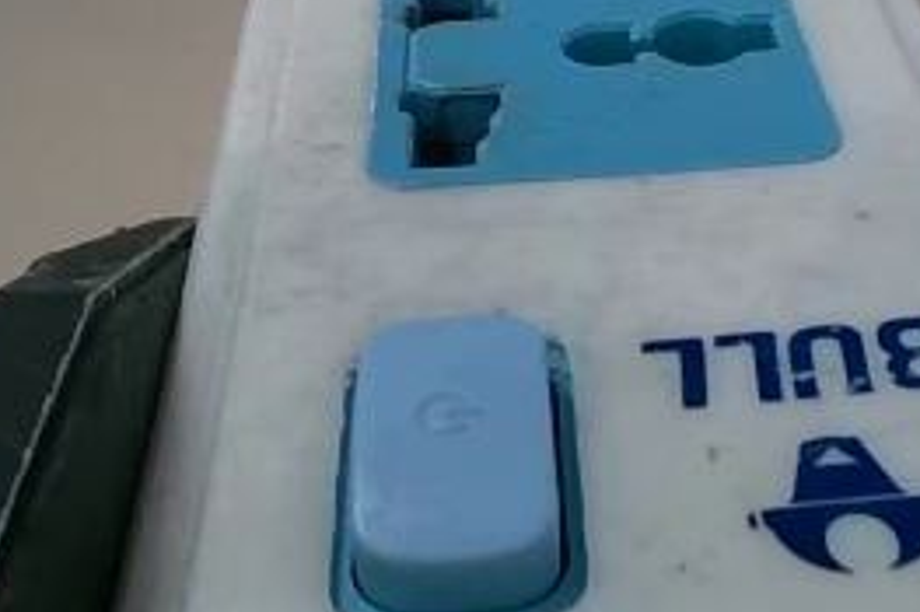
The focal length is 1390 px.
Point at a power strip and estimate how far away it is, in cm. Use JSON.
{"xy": [652, 487], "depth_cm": 6.8}
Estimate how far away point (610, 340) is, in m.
0.076
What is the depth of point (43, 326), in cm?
7.2
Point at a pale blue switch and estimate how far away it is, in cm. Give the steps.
Pixel: (453, 508)
Edges: (348, 466), (557, 466)
Size in pixels = 557 - 348 = 209 px
Actual size ≈ 1.0 cm
Distance = focal length × actual size / size in pixels = 1390 × 1.0 / 209 = 6.7 cm
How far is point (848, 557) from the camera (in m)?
0.065
